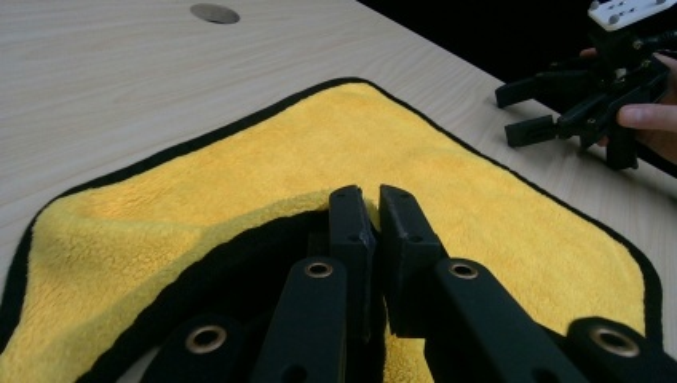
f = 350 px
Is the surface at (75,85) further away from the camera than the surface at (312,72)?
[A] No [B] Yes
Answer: A
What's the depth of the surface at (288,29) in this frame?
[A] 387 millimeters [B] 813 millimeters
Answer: A
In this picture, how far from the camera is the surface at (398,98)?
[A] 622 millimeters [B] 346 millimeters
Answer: B
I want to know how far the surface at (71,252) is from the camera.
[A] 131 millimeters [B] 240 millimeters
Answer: A
